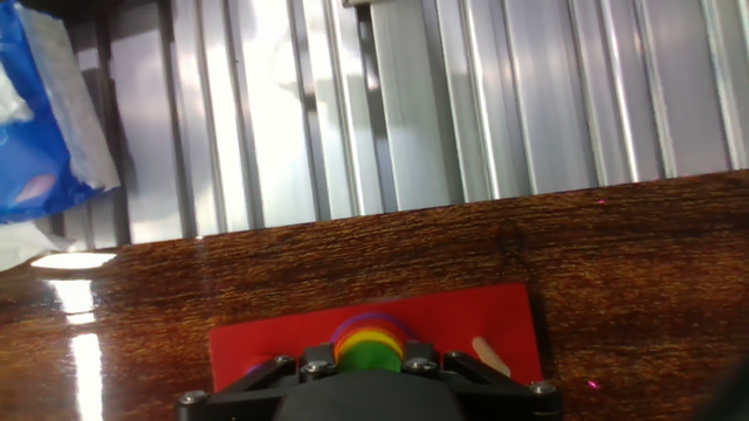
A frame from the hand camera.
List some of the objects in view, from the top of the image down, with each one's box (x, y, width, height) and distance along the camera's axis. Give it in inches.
blue plastic package: [0, 0, 109, 225], 9.7 in
red wooden board: [209, 284, 333, 107], 11.2 in

